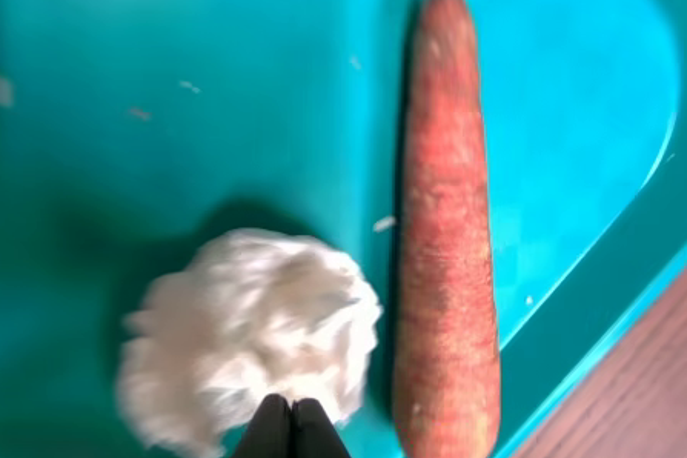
**Question:** Which lateral direction decreases the gripper's distance from the teal tray @ (192, 120)?
**Answer:** left

**Question:** If the carrot stays put, which way does the teal tray @ (192, 120) go to reach it, right or left?
**Answer:** right

**Question:** What's the vertical direction in the image for the gripper to retreat from the teal tray @ (192, 120)?
**Answer:** down

**Question:** If you start at the teal tray @ (192, 120) and move toward the carrot in the picture, do you go down or up?
**Answer:** down

